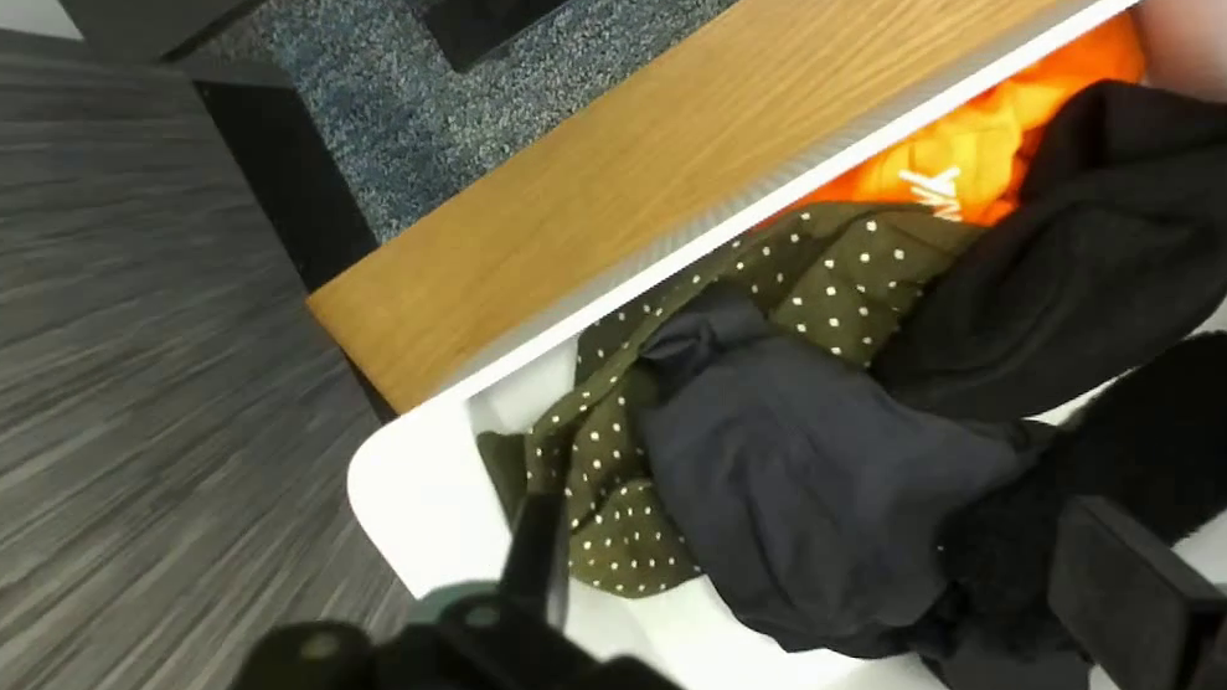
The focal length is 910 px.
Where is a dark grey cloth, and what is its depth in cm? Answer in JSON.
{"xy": [813, 478], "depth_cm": 42.3}
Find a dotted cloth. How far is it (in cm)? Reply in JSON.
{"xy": [834, 269], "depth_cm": 39.0}
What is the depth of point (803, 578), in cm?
44.2
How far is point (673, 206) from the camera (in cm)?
45.5
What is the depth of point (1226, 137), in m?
0.359
